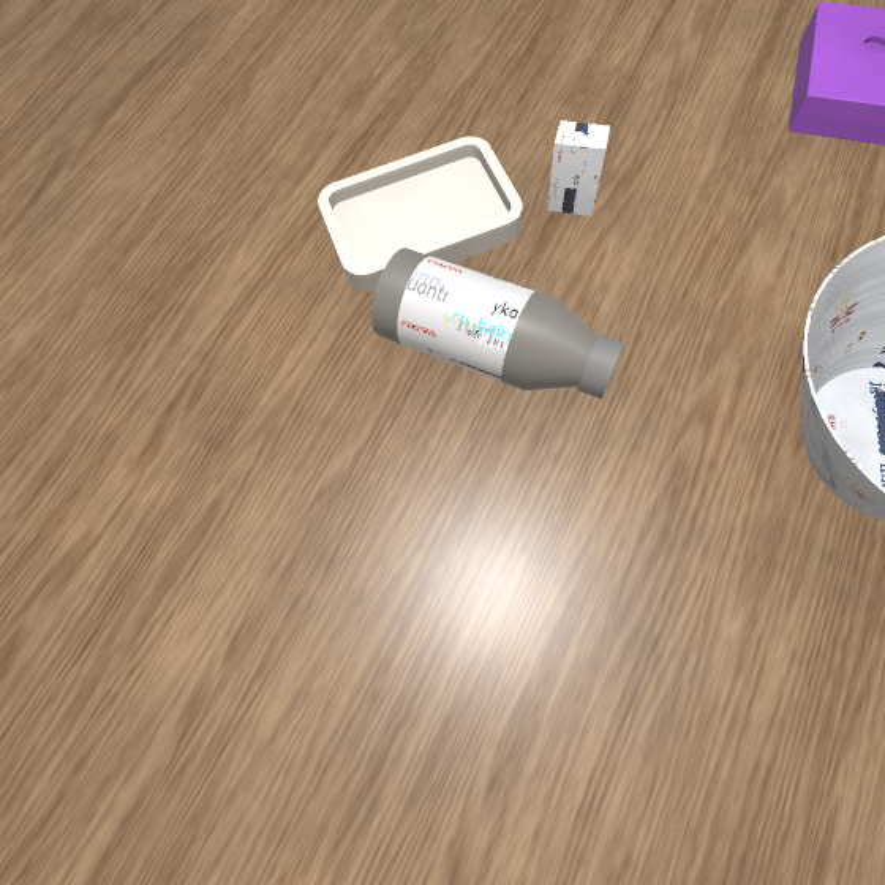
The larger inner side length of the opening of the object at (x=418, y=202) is 9.9 centimeters.
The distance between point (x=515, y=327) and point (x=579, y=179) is 11.8 centimeters.
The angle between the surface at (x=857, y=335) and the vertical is 24°.
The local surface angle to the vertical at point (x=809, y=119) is 0°.
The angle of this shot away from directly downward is 22°.
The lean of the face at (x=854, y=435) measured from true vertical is 90°.
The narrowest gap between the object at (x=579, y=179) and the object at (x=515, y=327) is 8.0 centimeters.
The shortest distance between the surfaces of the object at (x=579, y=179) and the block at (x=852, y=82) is 13.2 centimeters.
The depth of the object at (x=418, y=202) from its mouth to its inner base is 1.0 centimeters.
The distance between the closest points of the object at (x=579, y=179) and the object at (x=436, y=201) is 1.8 centimeters.
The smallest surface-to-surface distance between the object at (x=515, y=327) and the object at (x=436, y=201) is 0.8 centimeters.
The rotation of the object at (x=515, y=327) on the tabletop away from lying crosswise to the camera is 25°.
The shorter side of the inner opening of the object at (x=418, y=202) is 6.1 centimeters.
